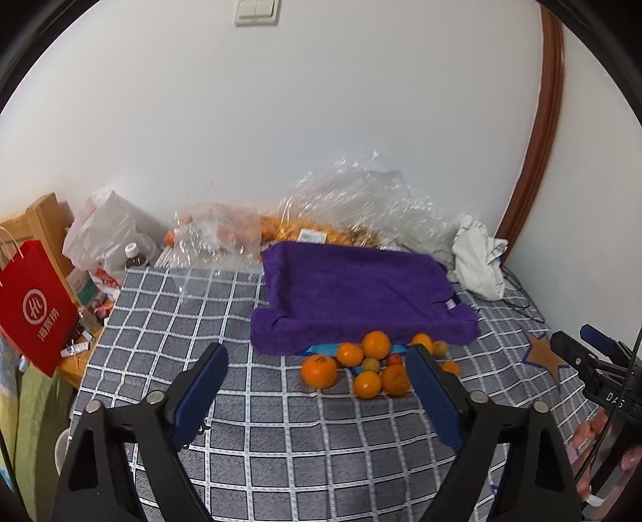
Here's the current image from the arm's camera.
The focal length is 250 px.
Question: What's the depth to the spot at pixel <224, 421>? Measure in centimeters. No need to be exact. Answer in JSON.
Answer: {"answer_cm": 22}

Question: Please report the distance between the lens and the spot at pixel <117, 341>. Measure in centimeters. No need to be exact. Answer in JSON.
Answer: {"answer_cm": 26}

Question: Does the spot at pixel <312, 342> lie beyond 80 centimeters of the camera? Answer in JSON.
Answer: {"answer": false}

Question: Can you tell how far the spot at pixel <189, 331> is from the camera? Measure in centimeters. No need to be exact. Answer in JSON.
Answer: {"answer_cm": 31}

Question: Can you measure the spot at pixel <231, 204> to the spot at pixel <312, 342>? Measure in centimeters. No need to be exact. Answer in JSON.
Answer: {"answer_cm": 40}

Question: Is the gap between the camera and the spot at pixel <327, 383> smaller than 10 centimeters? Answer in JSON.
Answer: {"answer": false}

